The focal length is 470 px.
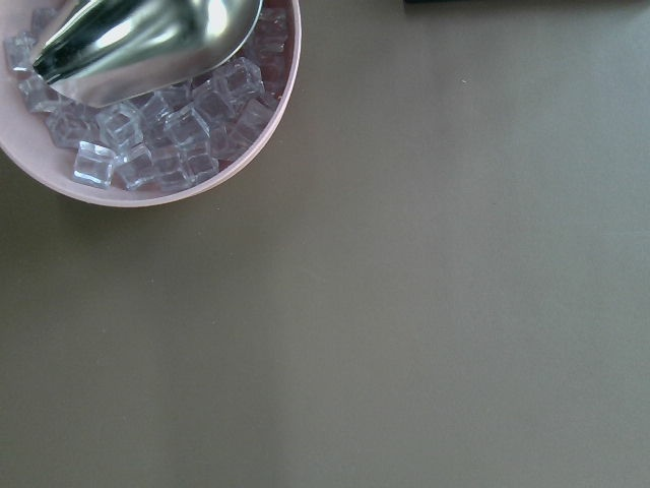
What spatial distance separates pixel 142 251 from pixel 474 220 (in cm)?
25.8

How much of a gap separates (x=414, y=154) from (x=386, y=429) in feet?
0.697

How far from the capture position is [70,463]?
14.32 inches

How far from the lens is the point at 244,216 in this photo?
14.37 inches

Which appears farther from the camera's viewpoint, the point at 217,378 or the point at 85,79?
the point at 217,378

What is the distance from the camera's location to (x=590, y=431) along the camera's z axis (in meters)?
0.355

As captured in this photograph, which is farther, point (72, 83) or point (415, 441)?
point (415, 441)

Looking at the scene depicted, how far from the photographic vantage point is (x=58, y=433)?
36.4 cm

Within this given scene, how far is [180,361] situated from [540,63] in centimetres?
36.2

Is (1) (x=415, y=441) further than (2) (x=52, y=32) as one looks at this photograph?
Yes

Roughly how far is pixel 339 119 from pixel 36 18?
0.218 meters

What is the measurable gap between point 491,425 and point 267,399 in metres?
0.171

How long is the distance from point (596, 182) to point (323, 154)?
21.1 cm

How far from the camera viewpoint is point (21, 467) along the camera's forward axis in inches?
14.35

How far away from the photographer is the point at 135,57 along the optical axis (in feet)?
0.925

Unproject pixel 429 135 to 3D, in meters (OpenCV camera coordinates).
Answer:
(0.079, -0.082, 0.363)

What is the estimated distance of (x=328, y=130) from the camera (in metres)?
0.365

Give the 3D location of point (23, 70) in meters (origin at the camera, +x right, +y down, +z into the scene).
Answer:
(-0.195, -0.111, 0.302)

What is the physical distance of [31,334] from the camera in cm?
36.7

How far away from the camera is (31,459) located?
36.4cm

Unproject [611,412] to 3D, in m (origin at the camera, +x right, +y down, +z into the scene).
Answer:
(0.217, 0.129, 0.355)
